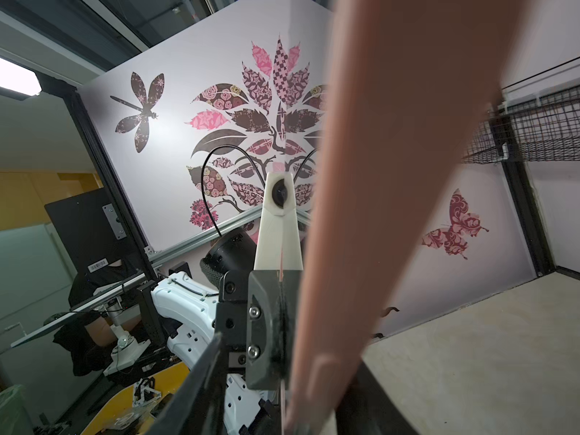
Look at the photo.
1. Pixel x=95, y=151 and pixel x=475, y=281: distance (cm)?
About 113.7 cm, straight-line.
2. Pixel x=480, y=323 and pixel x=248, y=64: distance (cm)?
About 84.7 cm, straight-line.
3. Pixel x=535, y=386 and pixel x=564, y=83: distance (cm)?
About 53.8 cm, straight-line.
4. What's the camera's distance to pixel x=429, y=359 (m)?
About 0.580 m from the camera.
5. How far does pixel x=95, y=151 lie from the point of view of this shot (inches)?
The depth is 25.6 in.
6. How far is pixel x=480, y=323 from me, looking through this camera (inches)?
Depth: 24.1 in.
